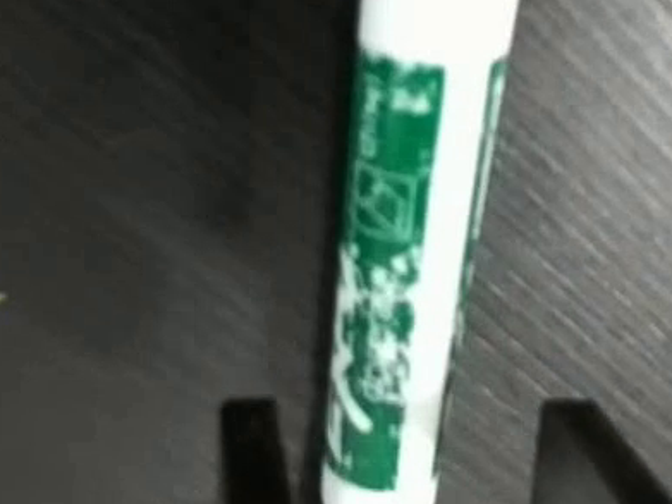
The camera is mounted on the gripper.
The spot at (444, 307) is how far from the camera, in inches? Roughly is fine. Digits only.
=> 7
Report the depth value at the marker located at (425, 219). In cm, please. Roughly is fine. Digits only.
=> 16
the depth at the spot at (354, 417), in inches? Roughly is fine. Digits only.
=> 7
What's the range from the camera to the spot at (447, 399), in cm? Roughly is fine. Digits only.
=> 19
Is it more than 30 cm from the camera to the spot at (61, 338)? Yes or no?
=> No
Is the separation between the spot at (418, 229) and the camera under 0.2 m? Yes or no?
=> Yes
